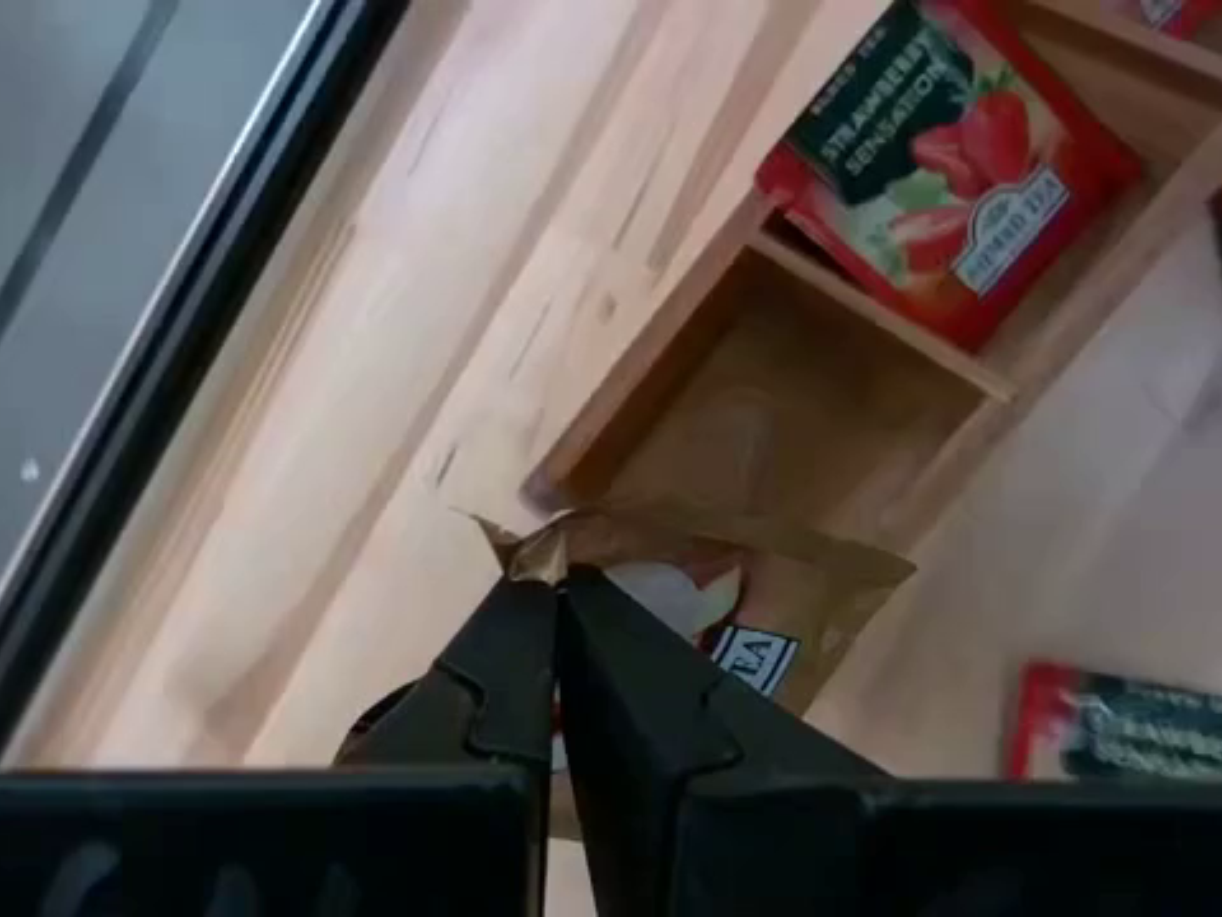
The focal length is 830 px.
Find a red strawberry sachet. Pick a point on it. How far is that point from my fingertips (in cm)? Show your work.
Where the fingertips would meet: pixel (571, 611), depth ~ 11.0 cm
Red strawberry sachet: pixel (943, 169), depth ~ 19.3 cm
Ahead = object depth - fingertip depth = 19.3 - 11.0 = 8.3 cm
Right of the fingertips ~ 9.6 cm
Down from the fingertips ~ -8.9 cm
Distance = sqrt(ahead**2 + right**2 + down**2) = sqrt(8.3**2 + 9.6**2 + (-8.9)**2) = 15.5 cm
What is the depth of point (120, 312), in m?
1.490
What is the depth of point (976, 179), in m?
0.194
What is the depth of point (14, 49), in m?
1.728
